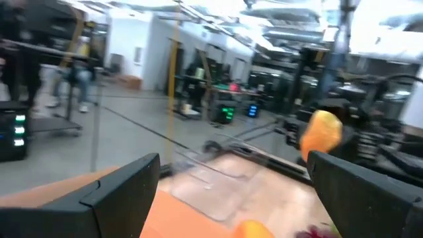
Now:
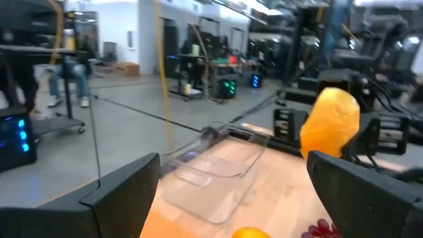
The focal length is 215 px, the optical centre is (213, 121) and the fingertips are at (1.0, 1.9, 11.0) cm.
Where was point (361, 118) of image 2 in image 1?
[345, 132]
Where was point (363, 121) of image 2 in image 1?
[347, 136]
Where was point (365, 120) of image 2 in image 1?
[348, 136]
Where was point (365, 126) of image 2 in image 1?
[348, 140]
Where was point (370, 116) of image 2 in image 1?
[353, 133]
